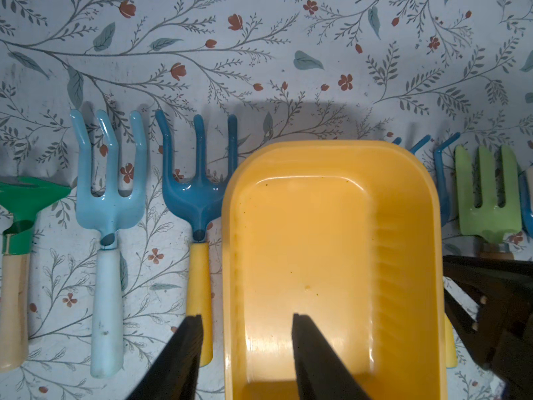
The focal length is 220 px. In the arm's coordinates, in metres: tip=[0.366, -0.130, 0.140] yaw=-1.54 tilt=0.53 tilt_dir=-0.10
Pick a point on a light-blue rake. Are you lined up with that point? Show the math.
Light-blue rake: pixel (110, 208)
Spot straight below the gripper: (234, 264)
Offset right in the picture ≈ -0.113 m
Offset up in the picture ≈ 0.051 m
Picture right, in the arm's axes = (cos(yaw), sin(yaw)) = (cos(-1.54), sin(-1.54)) = (0.031, -1.000)
Picture up, in the arm's axes = (-sin(yaw), cos(yaw)) = (1.000, 0.031)
Move = offset right * picture right + offset up * picture up = -0.113 * (0.031, -1.000) + 0.051 * (1.000, 0.031) = (0.047, 0.115) m
Target = tip + move = (0.366, -0.130) + (0.047, 0.115) = (0.413, -0.015) m
Length of the move = sqrt(0.047^2 + 0.115^2) = 0.124 m
Lined up (within 0.02 m)? 0.124 >= 0.02, so no
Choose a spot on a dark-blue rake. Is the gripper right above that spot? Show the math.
Dark-blue rake: pixel (198, 201)
Spot straight below the gripper: (234, 264)
Offset right in the picture ≈ -0.034 m
Offset up in the picture ≈ 0.056 m
Picture right, in the arm's axes = (cos(yaw), sin(yaw)) = (cos(-1.54), sin(-1.54)) = (0.031, -1.000)
Picture up, in the arm's axes = (-sin(yaw), cos(yaw)) = (1.000, 0.031)
Move = offset right * picture right + offset up * picture up = -0.034 * (0.031, -1.000) + 0.056 * (1.000, 0.031) = (0.055, 0.036) m
Target = tip + move = (0.366, -0.130) + (0.055, 0.036) = (0.421, -0.094) m
Length of the move = sqrt(0.055^2 + 0.036^2) = 0.066 m
Lined up (within 0.02 m)? 0.066 >= 0.02, so no
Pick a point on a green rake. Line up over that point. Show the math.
Green rake: pixel (21, 198)
Spot straight below the gripper: (234, 264)
Offset right in the picture ≈ -0.188 m
Offset up in the picture ≈ 0.059 m
Picture right, in the arm's axes = (cos(yaw), sin(yaw)) = (cos(-1.54), sin(-1.54)) = (0.031, -1.000)
Picture up, in the arm's axes = (-sin(yaw), cos(yaw)) = (1.000, 0.031)
Move = offset right * picture right + offset up * picture up = -0.188 * (0.031, -1.000) + 0.059 * (1.000, 0.031) = (0.053, 0.190) m
Target = tip + move = (0.366, -0.130) + (0.053, 0.190) = (0.419, 0.060) m
Length of the move = sqrt(0.053^2 + 0.190^2) = 0.197 m
Lined up already (within 0.02 m)? 0.197 >= 0.02, so no
